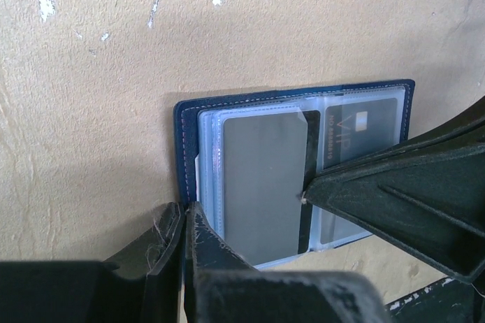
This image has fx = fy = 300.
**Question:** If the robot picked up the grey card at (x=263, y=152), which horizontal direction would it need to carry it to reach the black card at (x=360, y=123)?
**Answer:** right

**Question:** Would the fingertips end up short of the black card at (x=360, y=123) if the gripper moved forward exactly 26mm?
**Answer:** yes

